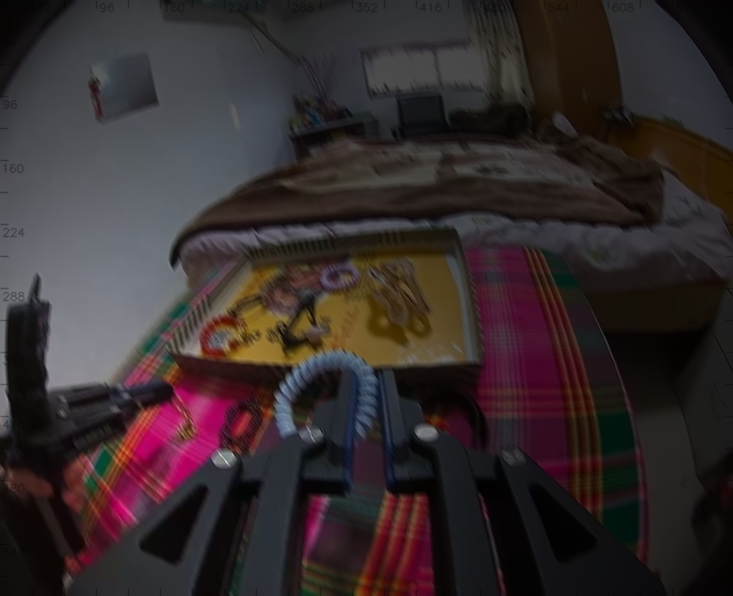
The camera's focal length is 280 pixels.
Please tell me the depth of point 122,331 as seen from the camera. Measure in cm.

99.3 cm.

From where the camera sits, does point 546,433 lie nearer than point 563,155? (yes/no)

Yes.

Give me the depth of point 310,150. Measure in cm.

229.3 cm.

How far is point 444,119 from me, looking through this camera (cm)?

204.6 cm.

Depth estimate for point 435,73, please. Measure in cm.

190.8 cm.

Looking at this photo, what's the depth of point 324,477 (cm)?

6.3 cm.

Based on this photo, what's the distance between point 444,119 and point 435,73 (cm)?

53.5 cm.

